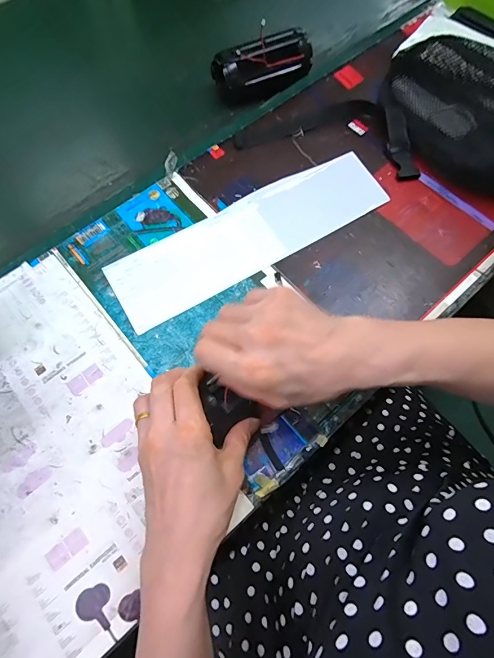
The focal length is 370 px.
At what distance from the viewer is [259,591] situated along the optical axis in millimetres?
403

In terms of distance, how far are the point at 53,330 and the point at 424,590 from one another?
41.8 centimetres

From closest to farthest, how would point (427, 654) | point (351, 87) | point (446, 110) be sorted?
point (427, 654), point (446, 110), point (351, 87)

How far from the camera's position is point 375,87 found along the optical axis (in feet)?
1.772

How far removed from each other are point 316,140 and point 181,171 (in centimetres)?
19.7

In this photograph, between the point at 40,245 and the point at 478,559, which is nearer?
the point at 478,559

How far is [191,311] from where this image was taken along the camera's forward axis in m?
0.428

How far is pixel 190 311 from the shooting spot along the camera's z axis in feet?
1.405

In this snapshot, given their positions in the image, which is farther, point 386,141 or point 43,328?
point 386,141

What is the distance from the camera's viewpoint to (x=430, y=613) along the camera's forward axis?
22.7 cm

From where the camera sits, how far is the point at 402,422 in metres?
0.503

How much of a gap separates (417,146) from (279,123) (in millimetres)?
194

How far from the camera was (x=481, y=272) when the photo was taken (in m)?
0.443

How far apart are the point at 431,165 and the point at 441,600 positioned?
1.597ft

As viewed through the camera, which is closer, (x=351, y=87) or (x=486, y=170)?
(x=486, y=170)

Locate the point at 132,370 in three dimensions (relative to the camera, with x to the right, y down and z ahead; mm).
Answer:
(-124, 45, 398)

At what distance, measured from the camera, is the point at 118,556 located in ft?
1.094

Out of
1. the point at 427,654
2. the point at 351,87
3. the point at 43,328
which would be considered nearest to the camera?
the point at 427,654

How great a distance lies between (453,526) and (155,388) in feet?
0.787

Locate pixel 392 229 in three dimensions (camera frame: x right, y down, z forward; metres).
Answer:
(0.185, -0.127, 0.467)

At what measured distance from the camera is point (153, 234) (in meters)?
0.467

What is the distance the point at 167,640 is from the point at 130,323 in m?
0.288

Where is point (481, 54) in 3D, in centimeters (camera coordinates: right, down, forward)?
(27.6, -32.4, 43.3)
